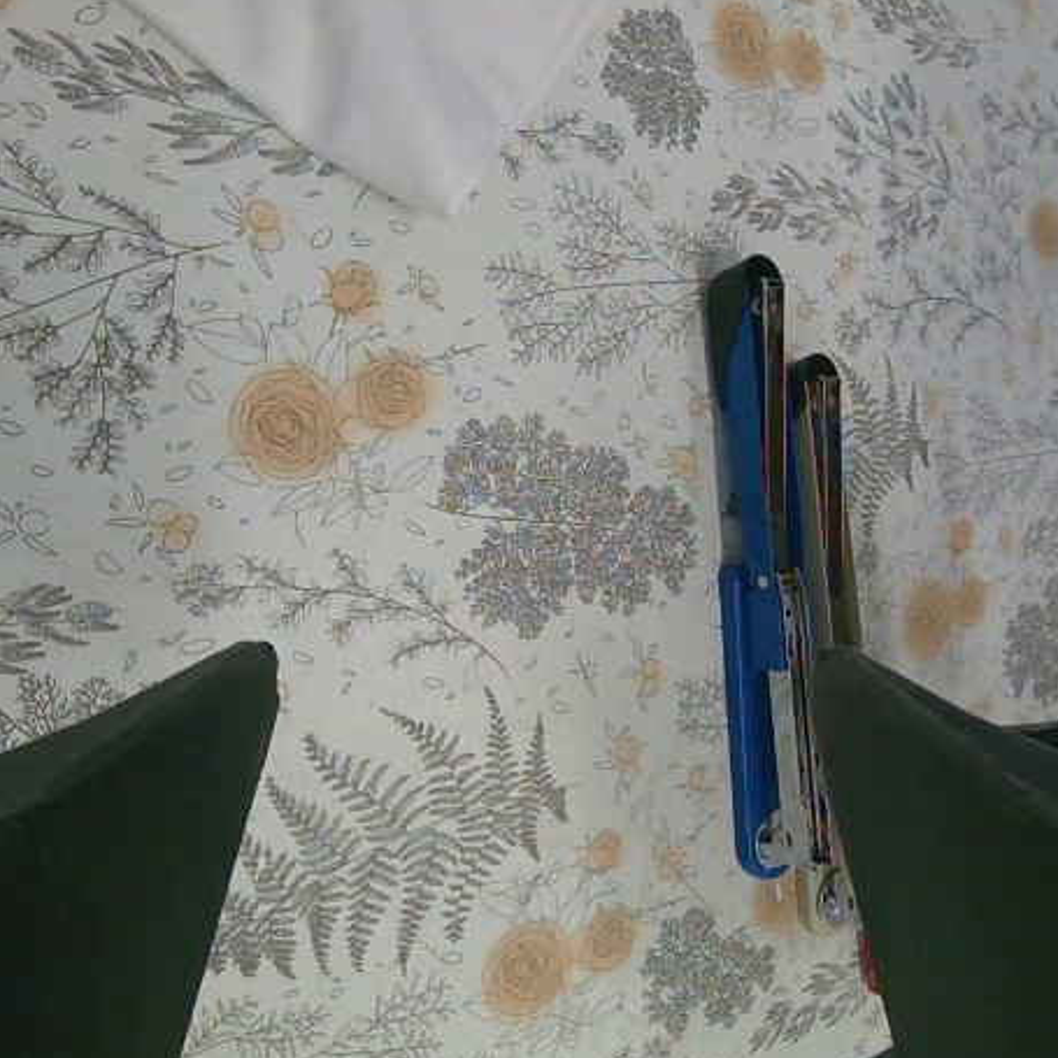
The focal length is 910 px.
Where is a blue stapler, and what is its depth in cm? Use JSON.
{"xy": [791, 587], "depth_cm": 41.0}
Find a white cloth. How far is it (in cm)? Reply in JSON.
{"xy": [403, 75], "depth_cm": 30.7}
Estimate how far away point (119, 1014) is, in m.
0.097
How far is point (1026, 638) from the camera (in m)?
0.560
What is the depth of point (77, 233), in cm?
27.8
